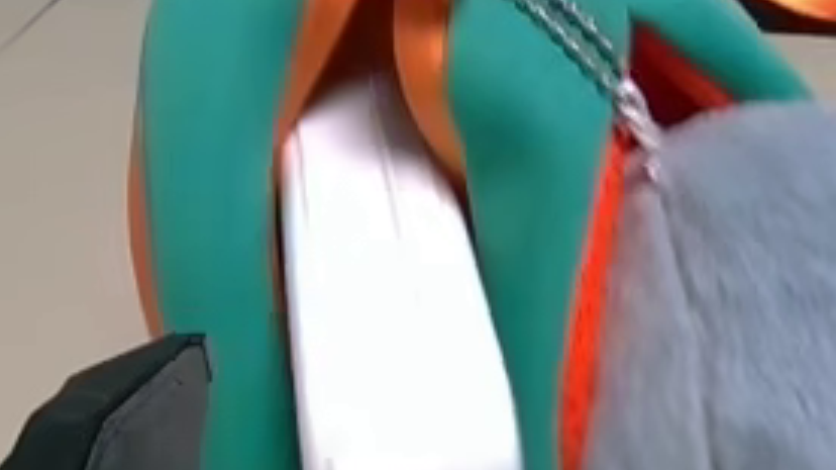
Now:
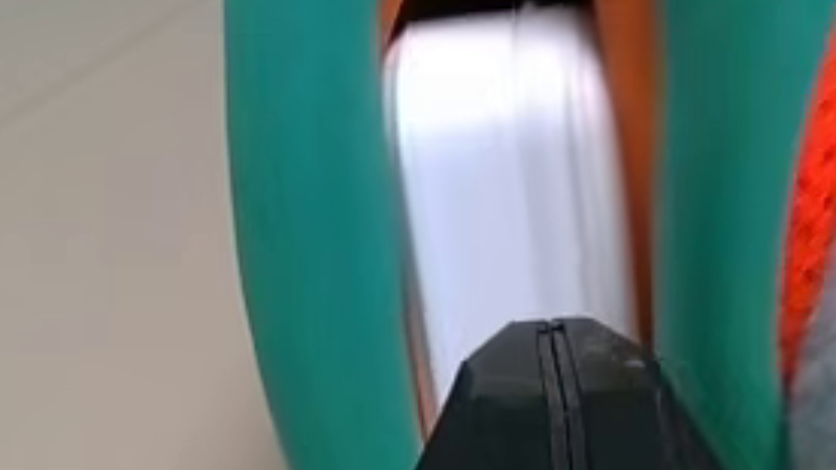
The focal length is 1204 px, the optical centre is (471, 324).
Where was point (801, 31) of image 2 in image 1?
[553, 295]
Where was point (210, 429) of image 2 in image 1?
out of view
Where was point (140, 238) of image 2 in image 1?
out of view
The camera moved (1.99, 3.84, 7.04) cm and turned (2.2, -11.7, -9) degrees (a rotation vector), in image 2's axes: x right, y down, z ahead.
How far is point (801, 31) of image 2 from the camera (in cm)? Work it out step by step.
Match in image 1: (553, 295)
Lens distortion: small
Corrected for the turn = (553, 295) rotated by (-2.2, 11.7, 9) degrees = (806, 374)
Parallax in y = 374 - 31 = 343 px
Pixels from centre = 374 - 324 = 50 px
Depth = (focal length · move down - pixels from centre · move ahead) / parallax = (1204 · 3.84 - 50 · 7.04) / 343 = (4623.36 - 352) / 343 = 4271.36 / 343 = 12.5 cm
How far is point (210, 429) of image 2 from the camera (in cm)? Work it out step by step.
Match in image 1: out of view, so can't triangulate
Depth ≈ 37.6 cm
